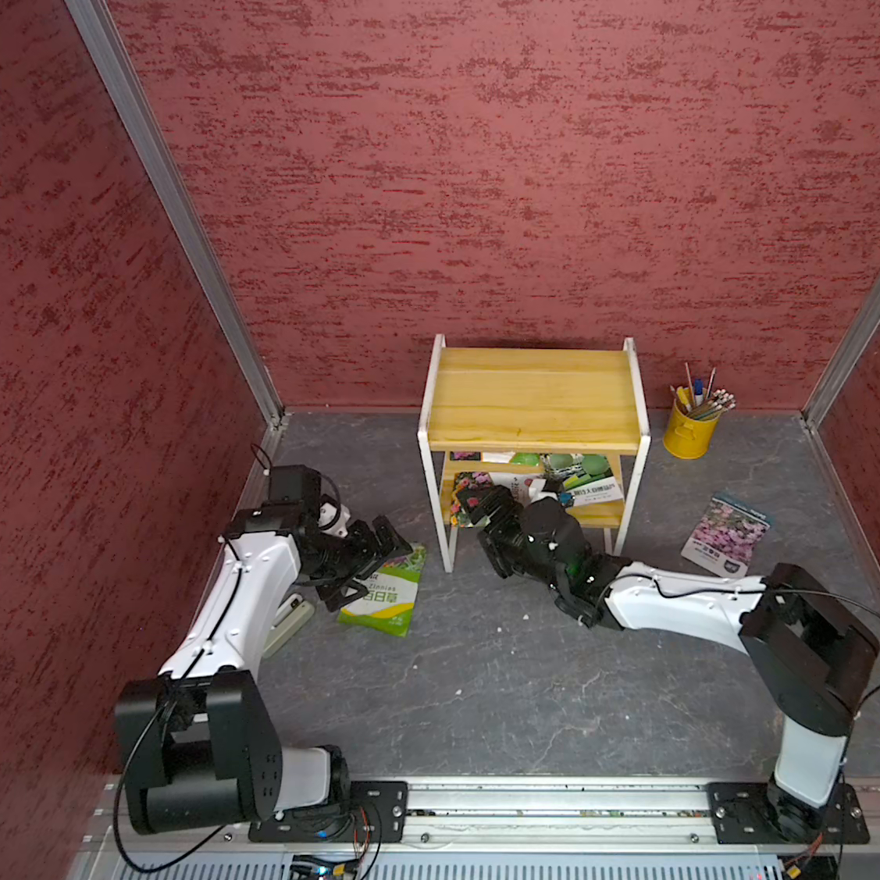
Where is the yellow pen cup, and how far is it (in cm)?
(691, 430), 108.8 cm
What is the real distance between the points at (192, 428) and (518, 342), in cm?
60.7
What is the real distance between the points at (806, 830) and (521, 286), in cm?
89.7
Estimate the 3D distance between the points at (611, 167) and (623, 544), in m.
0.582
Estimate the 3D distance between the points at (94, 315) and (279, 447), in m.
0.484
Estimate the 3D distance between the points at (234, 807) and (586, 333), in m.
0.927
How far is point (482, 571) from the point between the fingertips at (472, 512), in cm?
17.2
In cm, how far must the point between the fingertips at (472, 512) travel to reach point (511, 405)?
18.4
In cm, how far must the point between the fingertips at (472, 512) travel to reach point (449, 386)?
19.4
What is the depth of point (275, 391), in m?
1.230
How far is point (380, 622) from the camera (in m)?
0.923
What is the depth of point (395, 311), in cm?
107.0
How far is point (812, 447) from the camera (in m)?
1.222
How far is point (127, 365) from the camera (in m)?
0.809
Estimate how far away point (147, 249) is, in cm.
85.3
